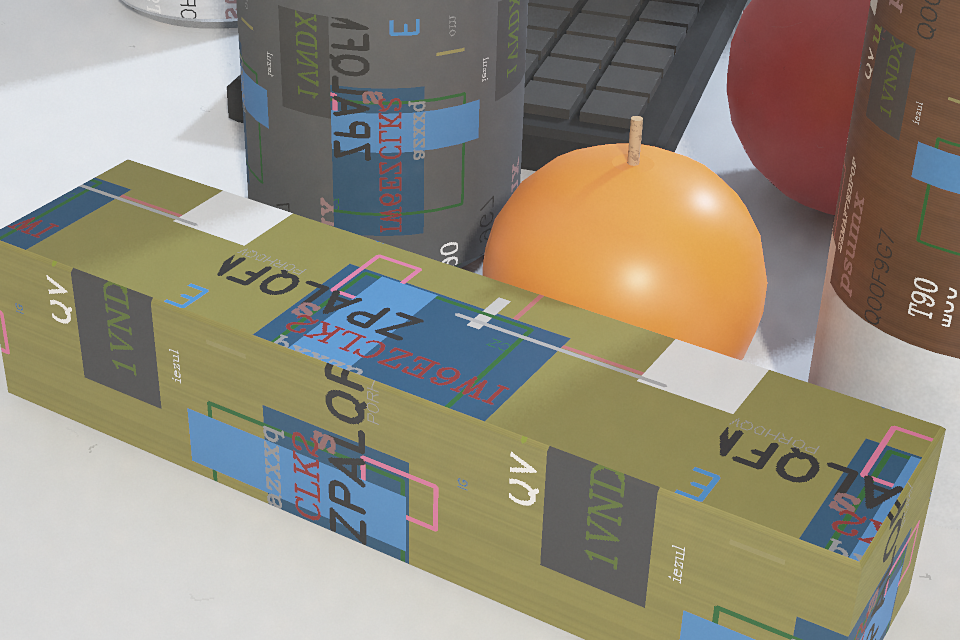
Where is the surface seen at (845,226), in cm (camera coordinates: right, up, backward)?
(7.2, 1.8, -30.9)

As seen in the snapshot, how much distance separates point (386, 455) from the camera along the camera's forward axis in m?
0.292

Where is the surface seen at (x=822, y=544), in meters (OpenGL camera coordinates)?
(0.054, -0.036, -0.250)

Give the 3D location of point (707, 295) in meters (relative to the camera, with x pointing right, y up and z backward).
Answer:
(0.046, 0.005, -0.315)

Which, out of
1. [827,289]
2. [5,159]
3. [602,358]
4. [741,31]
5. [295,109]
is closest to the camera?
[602,358]

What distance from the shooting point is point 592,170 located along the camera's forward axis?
0.325 metres

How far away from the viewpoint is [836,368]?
1.050 feet

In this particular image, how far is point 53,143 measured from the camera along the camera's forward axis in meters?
0.454

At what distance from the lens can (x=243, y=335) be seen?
0.977 ft

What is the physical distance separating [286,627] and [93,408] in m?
0.075

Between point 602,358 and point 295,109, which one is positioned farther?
point 295,109

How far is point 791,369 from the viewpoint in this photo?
1.195 ft

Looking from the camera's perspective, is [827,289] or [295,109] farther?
[295,109]

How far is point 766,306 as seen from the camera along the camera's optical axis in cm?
38.8

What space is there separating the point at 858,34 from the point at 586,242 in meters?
0.112

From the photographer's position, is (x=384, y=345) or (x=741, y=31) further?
(x=741, y=31)

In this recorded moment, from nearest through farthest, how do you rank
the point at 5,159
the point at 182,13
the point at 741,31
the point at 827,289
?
the point at 827,289 < the point at 741,31 < the point at 5,159 < the point at 182,13

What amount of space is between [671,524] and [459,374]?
0.050 m

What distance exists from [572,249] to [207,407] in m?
0.079

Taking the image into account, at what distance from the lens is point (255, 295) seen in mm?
309

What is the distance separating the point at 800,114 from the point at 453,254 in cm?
9.3

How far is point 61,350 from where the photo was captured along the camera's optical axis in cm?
33.0

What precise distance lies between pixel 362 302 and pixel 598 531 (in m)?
0.069
